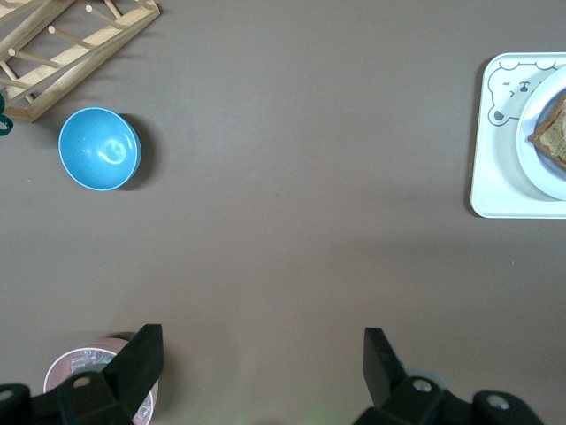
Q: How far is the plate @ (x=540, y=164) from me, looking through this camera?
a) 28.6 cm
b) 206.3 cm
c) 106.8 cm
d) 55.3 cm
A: d
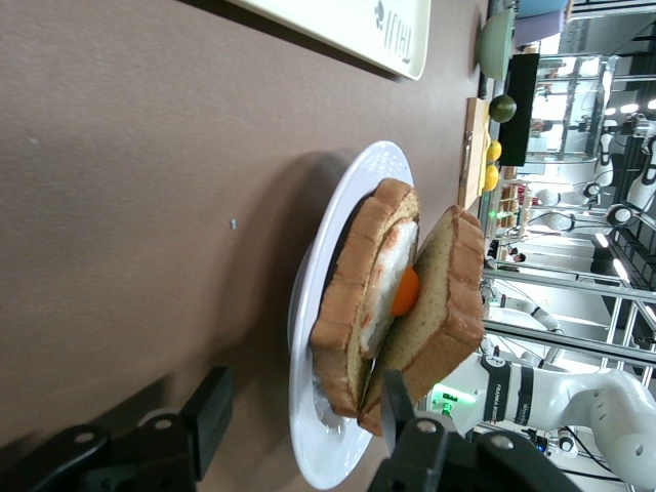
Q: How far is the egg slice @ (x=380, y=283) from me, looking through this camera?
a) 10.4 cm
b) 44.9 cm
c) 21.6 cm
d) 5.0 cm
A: c
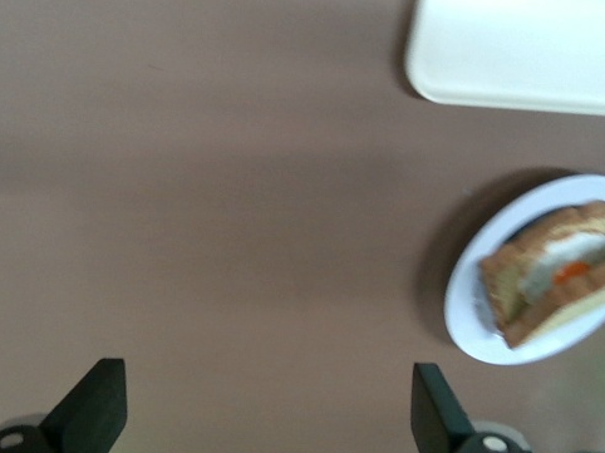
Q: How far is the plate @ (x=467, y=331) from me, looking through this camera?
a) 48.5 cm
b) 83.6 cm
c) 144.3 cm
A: a
